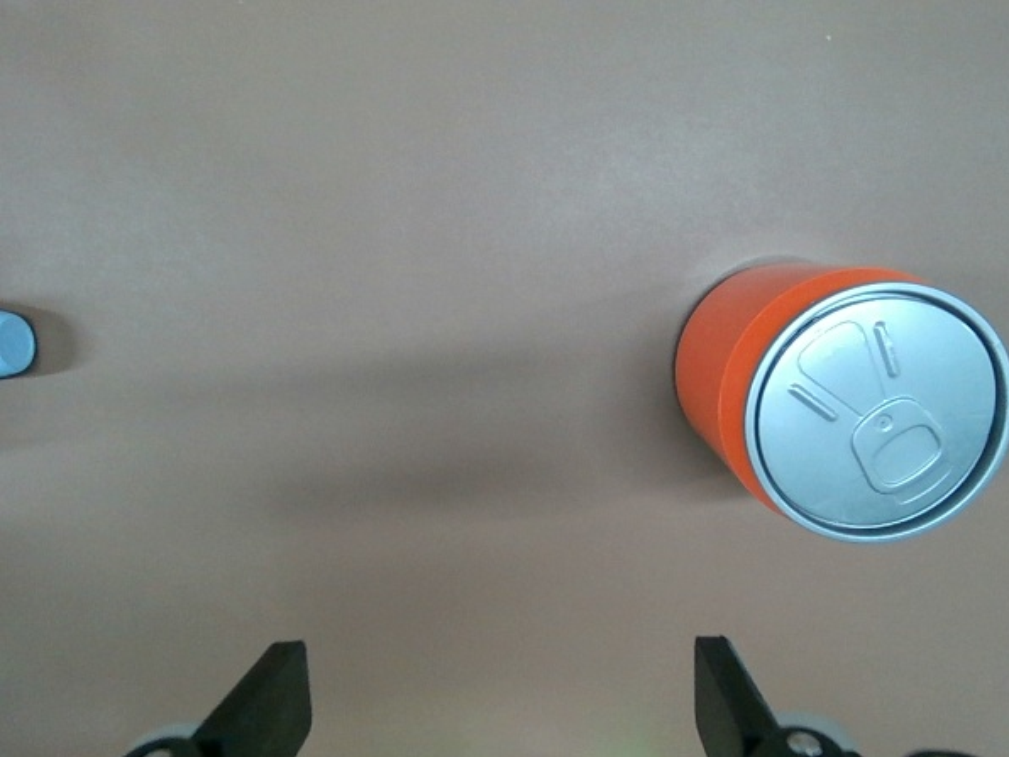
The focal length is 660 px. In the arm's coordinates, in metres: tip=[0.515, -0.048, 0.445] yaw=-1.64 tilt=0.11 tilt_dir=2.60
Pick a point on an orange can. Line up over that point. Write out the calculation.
Orange can: at (852, 390)
Spot straight below the gripper: (553, 369)
Gap right in the picture ≈ 0.188 m
Gap up in the picture ≈ 0.017 m, after correcting for the viewing angle (in raw pixels, the point is below the landing spot)
Picture right, in the arm's axes = (cos(yaw), sin(yaw)) = (cos(-1.64), sin(-1.64)) = (-0.069, -0.998)
Picture up, in the arm's axes = (-sin(yaw), cos(yaw)) = (0.998, -0.069)
Move = gap right · picture right + gap up · picture up = 0.188 · (-0.069, -0.998) + 0.017 · (0.998, -0.069) = (0.004, -0.189) m
Goal = tip + move = (0.515, -0.048) + (0.004, -0.189) = (0.519, -0.237) m
Length of the move = √(0.004² + (-0.189)²) = 0.189 m
Lined up before the move (within 0.02 m)? 0.189 ≥ 0.02, so no
